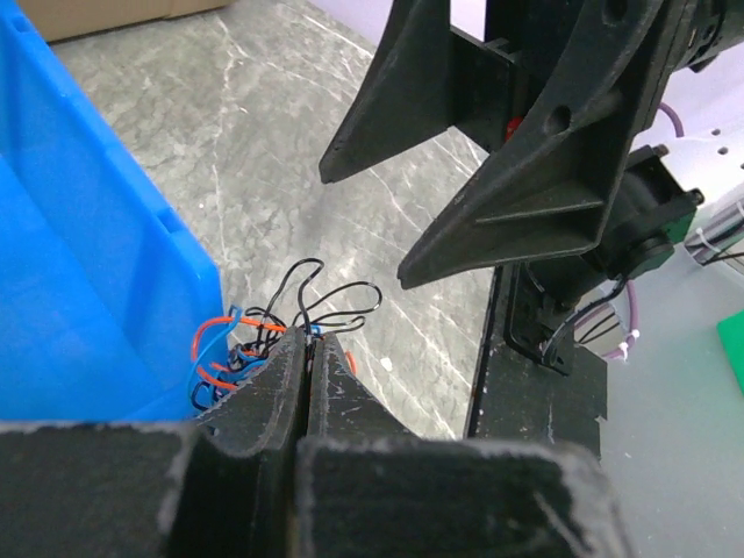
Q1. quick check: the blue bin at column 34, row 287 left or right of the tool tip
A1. left

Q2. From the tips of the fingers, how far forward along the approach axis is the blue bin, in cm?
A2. I'd say 9.8 centimetres.

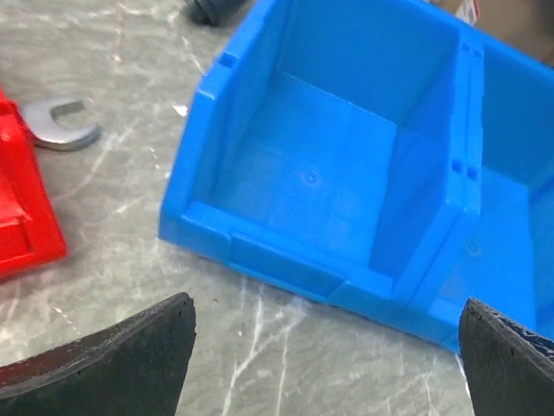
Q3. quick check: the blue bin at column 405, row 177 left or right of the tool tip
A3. right

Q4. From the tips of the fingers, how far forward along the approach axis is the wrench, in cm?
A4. I'd say 16.3 centimetres.

